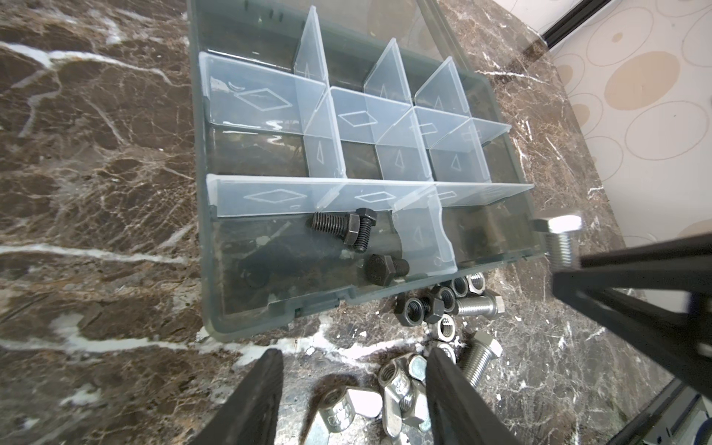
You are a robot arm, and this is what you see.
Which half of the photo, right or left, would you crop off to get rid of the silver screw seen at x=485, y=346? right
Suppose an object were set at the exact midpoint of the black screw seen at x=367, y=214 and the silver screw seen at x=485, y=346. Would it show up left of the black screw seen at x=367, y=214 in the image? no
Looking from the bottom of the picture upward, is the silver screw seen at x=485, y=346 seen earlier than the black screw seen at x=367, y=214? yes
